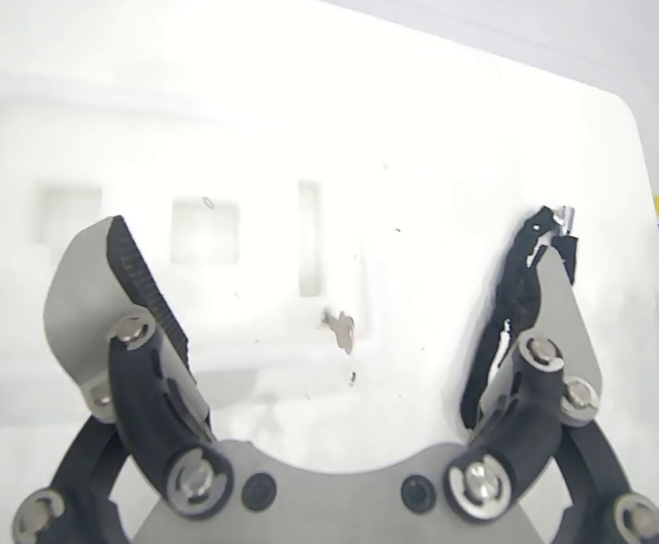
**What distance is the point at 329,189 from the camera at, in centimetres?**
About 34.5 centimetres.

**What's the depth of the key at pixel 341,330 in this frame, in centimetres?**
33.6 centimetres from the camera.

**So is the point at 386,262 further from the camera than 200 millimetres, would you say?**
Yep

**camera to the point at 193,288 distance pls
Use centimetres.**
The camera is 29.4 centimetres from the point at 193,288.

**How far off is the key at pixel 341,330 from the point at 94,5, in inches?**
Best guess: 13.7 inches.

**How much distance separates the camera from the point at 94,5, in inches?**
11.2 inches or so.

